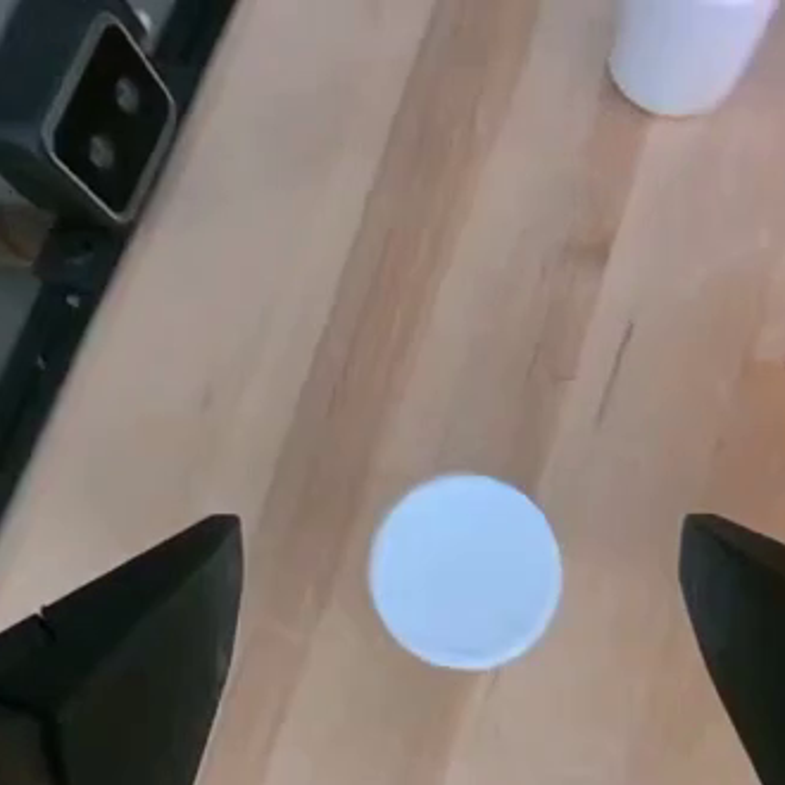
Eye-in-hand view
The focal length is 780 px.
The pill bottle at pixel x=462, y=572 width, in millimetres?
Around 36 millimetres, I'd say.
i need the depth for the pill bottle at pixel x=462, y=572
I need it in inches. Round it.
Approximately 6 inches.
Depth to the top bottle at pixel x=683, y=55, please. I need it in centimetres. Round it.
Looks like 21 centimetres.
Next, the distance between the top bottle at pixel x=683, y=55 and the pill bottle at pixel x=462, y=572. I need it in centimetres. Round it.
That's roughly 16 centimetres.
